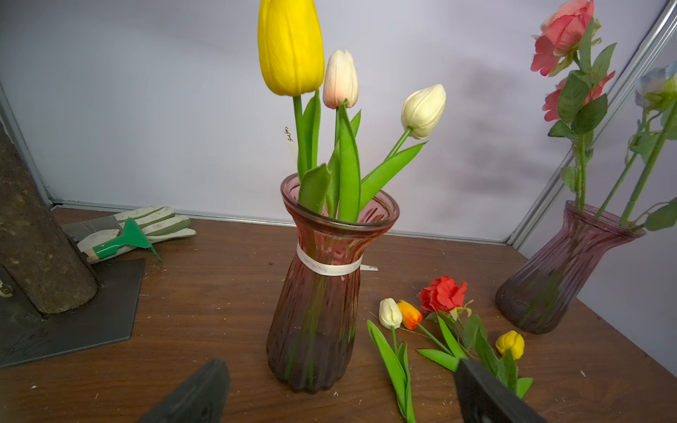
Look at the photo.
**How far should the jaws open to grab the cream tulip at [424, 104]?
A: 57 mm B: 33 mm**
B

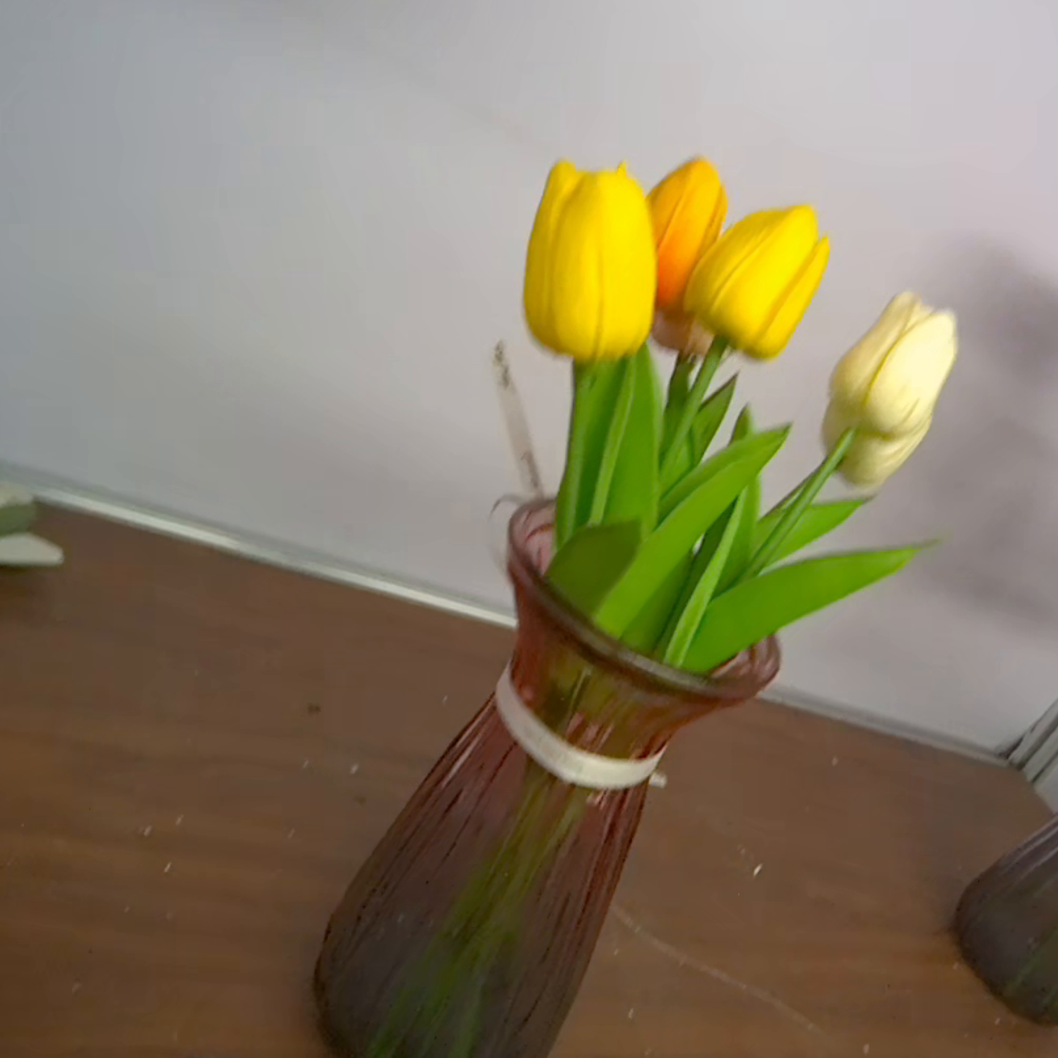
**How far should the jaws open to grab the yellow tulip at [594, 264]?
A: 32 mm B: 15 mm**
A

